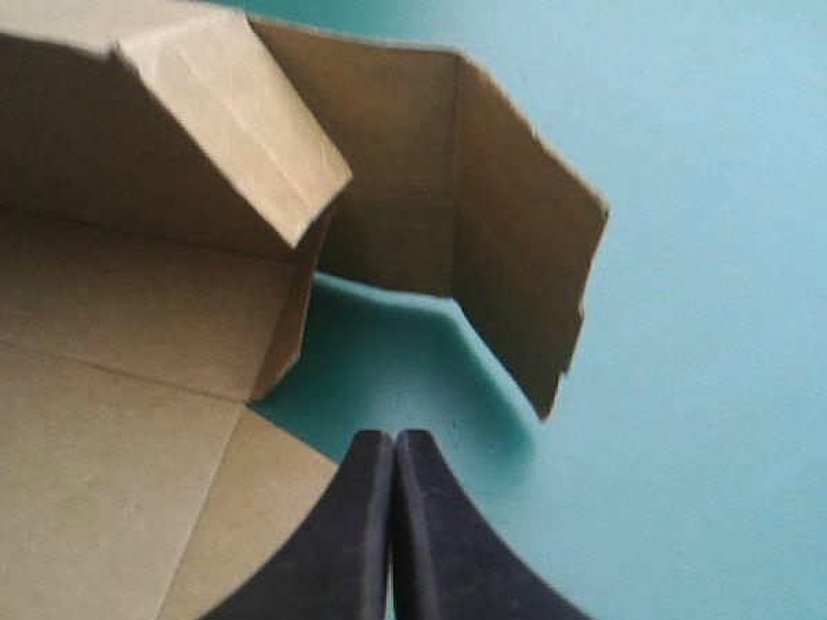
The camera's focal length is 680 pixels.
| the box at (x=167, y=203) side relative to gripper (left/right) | Left |
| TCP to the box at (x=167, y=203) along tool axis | 12 in |
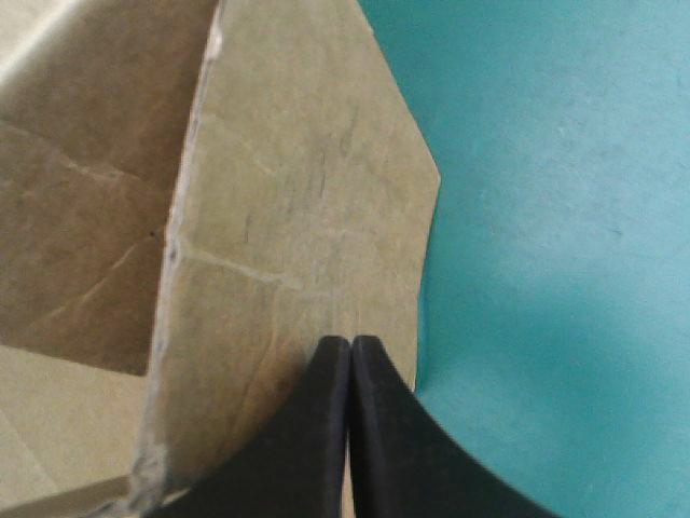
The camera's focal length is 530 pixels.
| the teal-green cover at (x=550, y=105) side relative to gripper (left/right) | Right |
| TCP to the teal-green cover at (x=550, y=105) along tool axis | 5 in |
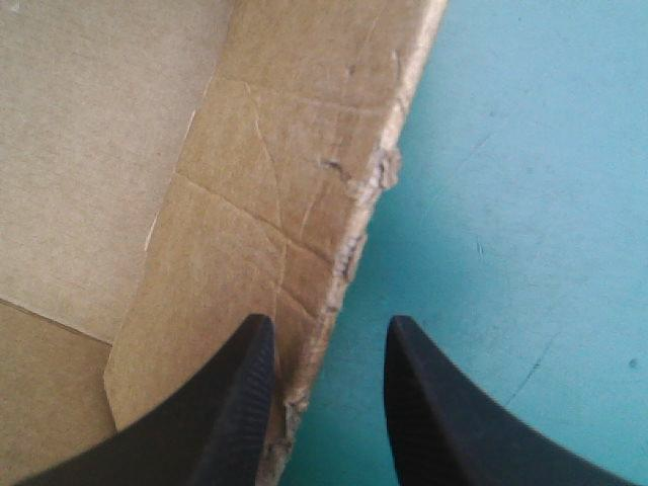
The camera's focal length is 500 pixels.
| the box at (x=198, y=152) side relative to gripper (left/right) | Left |
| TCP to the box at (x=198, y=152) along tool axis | 4 in |
